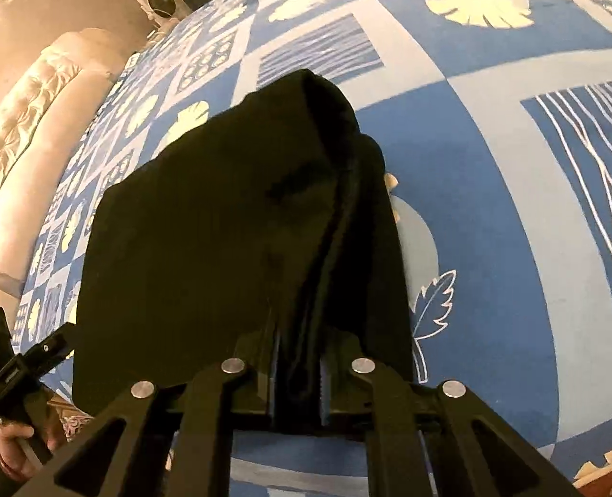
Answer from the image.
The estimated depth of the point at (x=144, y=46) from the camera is 148.7 centimetres.
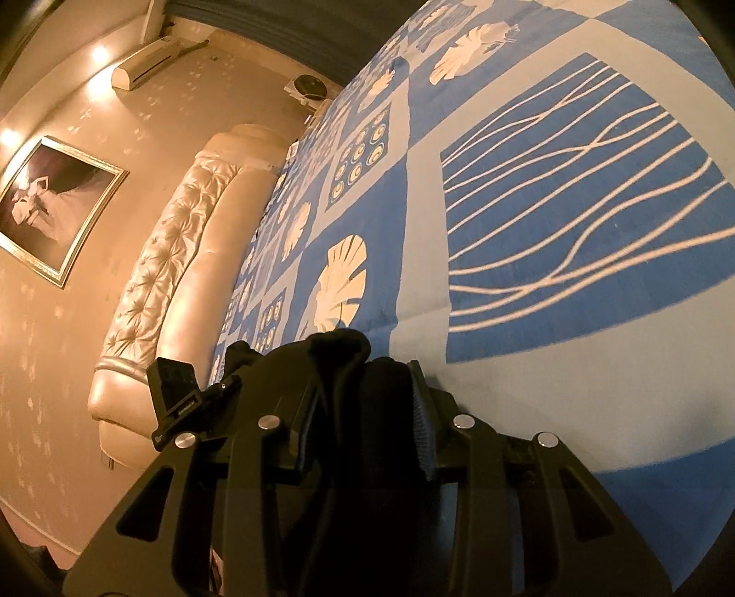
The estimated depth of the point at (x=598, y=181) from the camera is 8.0 centimetres.
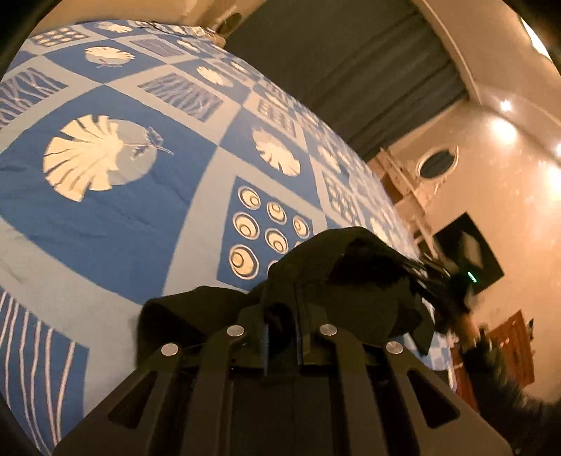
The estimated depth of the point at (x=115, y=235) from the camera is 12.7 centimetres.
